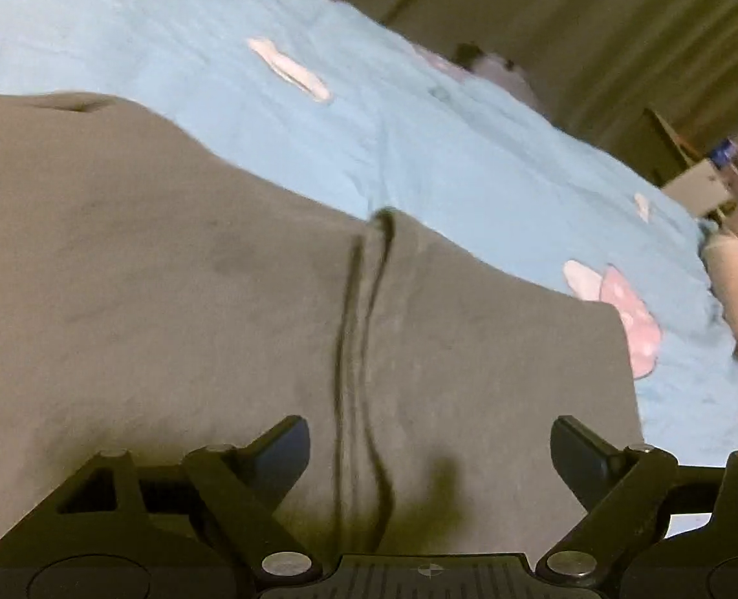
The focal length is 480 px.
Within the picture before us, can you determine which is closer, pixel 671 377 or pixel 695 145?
pixel 671 377

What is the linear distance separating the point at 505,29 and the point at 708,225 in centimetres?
72.1

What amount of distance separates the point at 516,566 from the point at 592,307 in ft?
1.071

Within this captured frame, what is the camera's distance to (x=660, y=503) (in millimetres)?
69

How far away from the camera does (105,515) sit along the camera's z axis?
6.6 cm

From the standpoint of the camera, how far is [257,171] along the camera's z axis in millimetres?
277

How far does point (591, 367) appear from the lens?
0.307m

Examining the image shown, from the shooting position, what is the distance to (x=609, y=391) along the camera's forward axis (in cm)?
30.4

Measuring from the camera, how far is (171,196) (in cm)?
19.9

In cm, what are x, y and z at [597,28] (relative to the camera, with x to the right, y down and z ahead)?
(59.2, -74.5, 105.0)

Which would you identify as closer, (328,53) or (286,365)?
(286,365)

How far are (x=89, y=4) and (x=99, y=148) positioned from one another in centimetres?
19.7

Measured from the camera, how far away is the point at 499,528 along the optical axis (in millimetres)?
205

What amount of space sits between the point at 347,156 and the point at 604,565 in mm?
311

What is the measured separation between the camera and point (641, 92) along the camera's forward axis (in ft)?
3.881

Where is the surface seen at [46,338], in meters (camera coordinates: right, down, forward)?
(-0.122, 0.014, 0.152)

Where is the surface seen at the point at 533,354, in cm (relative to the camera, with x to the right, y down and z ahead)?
(9.9, 3.4, 28.1)

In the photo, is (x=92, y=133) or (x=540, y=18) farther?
(x=540, y=18)

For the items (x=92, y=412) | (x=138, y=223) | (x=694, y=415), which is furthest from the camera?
(x=694, y=415)

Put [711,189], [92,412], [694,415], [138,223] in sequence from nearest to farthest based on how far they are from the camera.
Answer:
1. [92,412]
2. [138,223]
3. [694,415]
4. [711,189]

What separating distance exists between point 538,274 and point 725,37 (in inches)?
51.71

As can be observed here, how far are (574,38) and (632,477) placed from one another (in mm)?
1349

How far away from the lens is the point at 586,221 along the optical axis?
48.8 cm
